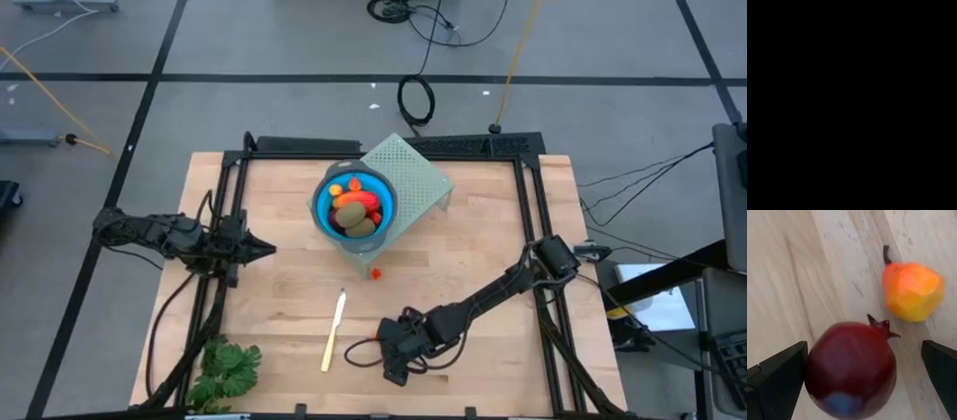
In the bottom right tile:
Give the horizontal offset in the image from the fingertips to the stem at (x=886, y=253). (Unit: centimetres) Answer in JSON. Positive means right.
Answer: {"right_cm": 1.4}
Which direction and how far sideways to align the fingertips with the small crown at (x=882, y=327) in centimetres? Answer in JSON. Use signs: + is right.
Answer: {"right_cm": 1.2}
Along the hand's up/down axis, how far is the small crown at (x=882, y=327) from the gripper's pointing line in centimetres? Answer in JSON. Count up as positive.
Answer: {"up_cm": 0.9}
If I want the jaws centered on the stem at (x=886, y=253) vertically in the wrist view, how far up or down do I go in centimetres? Answer in JSON. Use signs: + is up.
Answer: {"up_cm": 5.0}
Camera distance of the small crown at (x=882, y=327) in centimetres? Answer in JSON.
Answer: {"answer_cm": 11.6}
